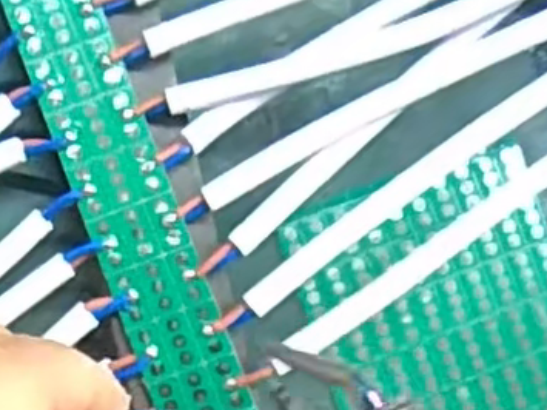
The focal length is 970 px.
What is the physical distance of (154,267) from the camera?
213 millimetres

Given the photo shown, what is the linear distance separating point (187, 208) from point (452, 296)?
0.077m

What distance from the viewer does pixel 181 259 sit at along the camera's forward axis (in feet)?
0.702

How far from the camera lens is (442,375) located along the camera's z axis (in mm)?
250

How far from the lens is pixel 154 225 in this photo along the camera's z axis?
0.702ft

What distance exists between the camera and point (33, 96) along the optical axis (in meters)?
0.213

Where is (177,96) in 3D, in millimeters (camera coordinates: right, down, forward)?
(-21, -24, 216)

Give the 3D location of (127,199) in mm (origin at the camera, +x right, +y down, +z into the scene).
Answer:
(-32, -1, 214)

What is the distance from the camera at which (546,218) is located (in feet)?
0.874

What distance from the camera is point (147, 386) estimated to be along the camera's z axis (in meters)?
0.211

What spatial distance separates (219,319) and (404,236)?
1.76 inches

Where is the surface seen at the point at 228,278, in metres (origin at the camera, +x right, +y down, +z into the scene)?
(-0.010, 0.017, 0.222)

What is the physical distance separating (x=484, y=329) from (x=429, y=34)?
0.251 ft

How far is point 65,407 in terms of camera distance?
0.582 ft

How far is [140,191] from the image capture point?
21.4cm
